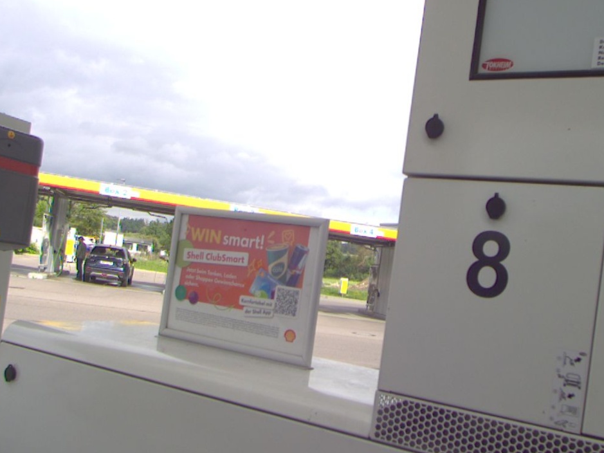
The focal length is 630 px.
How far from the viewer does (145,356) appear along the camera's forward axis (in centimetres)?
1062

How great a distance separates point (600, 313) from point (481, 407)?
20274mm

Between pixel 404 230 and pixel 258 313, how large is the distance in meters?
7.96

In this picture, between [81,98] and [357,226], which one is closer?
[81,98]

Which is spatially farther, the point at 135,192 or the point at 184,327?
the point at 135,192

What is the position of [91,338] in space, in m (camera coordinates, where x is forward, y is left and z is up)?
(11.83, 3.90, -2.01)

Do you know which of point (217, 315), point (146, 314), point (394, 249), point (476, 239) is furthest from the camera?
point (394, 249)

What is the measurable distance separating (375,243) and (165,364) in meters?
20.8

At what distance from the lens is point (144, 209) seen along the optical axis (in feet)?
98.3

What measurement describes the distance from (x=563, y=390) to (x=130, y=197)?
17854mm

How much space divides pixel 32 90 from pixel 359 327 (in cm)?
2109

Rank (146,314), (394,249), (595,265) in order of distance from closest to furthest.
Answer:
(146,314) < (595,265) < (394,249)

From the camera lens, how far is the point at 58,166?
83.3 inches

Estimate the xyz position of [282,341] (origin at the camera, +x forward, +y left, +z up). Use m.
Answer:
(15.37, 0.47, -2.72)

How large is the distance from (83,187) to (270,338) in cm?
1165

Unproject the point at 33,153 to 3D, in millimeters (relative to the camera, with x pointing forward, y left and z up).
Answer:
(2084, 856, 220)

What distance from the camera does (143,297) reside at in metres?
22.1

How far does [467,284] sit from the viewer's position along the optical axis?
26.6 metres

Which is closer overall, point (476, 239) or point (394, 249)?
point (476, 239)

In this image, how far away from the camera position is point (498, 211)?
106ft

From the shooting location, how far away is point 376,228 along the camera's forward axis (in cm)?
2587

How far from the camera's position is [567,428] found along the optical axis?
8363mm

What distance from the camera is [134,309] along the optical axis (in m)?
17.6
